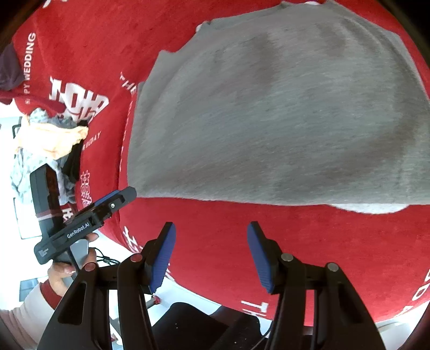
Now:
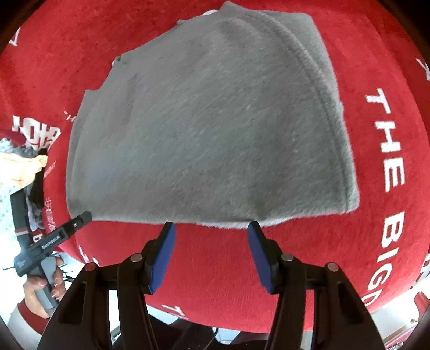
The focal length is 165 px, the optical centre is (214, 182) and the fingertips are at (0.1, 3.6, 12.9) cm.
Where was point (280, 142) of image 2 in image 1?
[413, 140]
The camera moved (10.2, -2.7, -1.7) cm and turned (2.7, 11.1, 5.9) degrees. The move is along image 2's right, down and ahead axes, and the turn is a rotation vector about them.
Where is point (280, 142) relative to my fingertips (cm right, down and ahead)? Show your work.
In image 1: (413, 140)
Lens distortion: too large to triangulate
Estimated depth ~ 11.0 cm
Right of the camera ~ 4.8 cm
Down from the camera ~ -2.9 cm
Offset = (right, down, depth) - fingertips = (4.8, -2.9, 11.0) - (0.1, 3.6, 12.9) = (4.7, -6.5, -1.9) cm
Between the fingers? no
